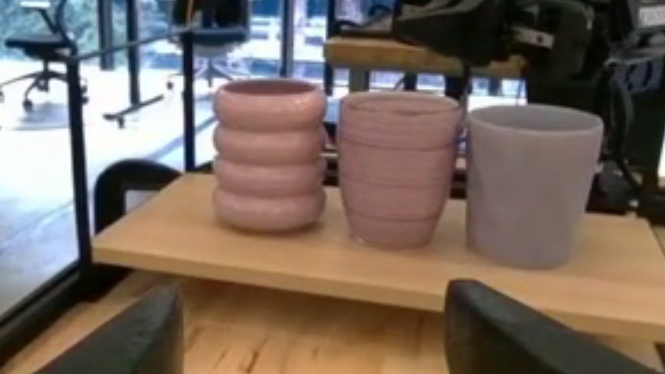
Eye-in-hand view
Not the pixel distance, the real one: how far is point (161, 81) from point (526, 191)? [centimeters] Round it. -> 427cm
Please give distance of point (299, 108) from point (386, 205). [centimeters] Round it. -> 9cm
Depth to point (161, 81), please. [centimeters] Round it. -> 455cm
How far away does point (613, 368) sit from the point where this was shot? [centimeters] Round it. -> 8cm
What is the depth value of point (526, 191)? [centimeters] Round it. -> 50cm
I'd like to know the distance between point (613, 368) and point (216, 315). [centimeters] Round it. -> 47cm
